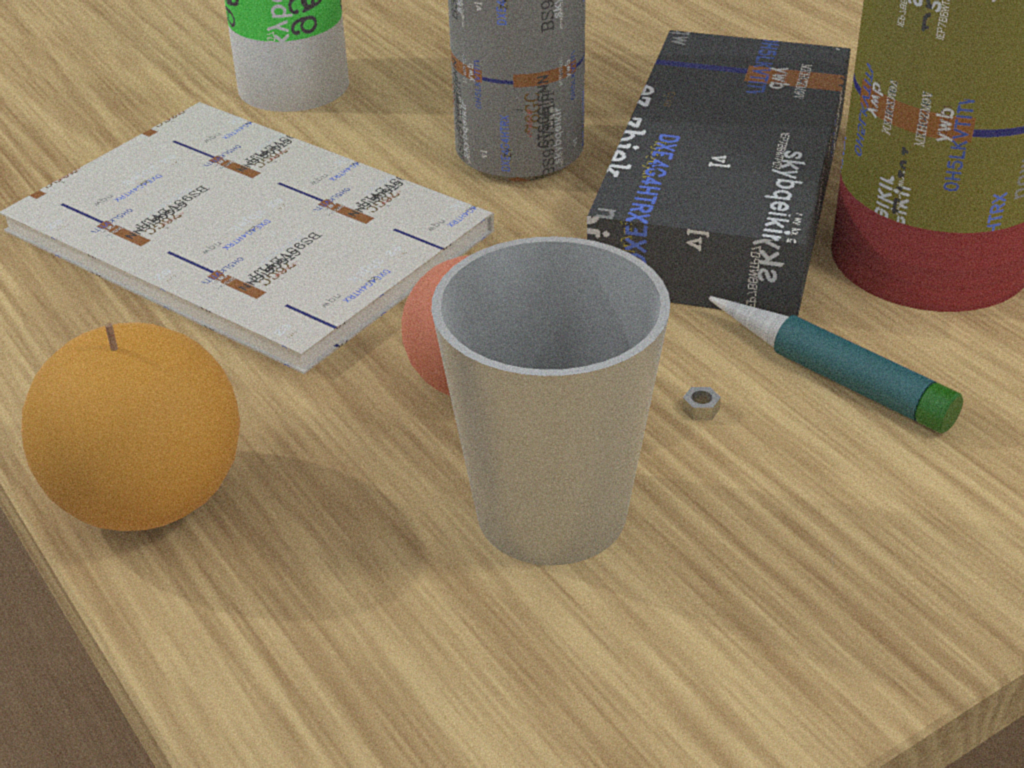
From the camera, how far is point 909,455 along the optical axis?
22.32 inches

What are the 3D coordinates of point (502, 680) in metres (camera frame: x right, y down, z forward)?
(-0.003, 0.096, 0.486)

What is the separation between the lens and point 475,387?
1.557 feet

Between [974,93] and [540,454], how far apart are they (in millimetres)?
233

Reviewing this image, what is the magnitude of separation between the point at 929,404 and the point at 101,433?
303mm

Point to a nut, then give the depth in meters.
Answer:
[701,403], 0.593 meters

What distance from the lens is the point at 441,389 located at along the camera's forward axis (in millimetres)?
581

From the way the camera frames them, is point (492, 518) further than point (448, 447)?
No

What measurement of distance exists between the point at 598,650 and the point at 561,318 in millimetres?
118

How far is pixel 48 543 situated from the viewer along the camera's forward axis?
540 mm

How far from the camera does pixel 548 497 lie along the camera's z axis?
1.638ft

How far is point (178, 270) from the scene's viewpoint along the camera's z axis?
25.83 inches

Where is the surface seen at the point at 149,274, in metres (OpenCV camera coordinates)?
(-0.158, -0.048, 0.654)

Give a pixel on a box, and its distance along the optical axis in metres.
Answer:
(726, 168), 0.657 metres

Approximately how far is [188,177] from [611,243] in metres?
0.22

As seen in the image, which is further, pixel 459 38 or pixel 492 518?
pixel 459 38

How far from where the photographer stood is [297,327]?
2.038 ft

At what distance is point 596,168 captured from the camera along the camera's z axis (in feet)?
2.42

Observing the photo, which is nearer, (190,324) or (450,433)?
(450,433)
